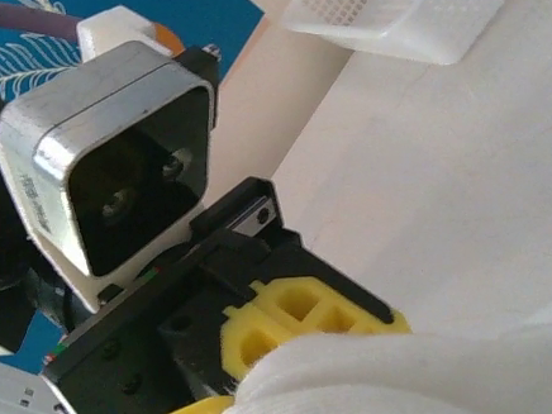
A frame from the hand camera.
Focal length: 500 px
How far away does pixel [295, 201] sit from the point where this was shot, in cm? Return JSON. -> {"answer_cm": 67.2}
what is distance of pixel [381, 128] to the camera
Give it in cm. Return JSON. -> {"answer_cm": 60.5}
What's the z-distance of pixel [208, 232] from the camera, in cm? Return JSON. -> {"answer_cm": 15.8}
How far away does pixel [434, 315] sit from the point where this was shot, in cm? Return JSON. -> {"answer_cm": 40.4}
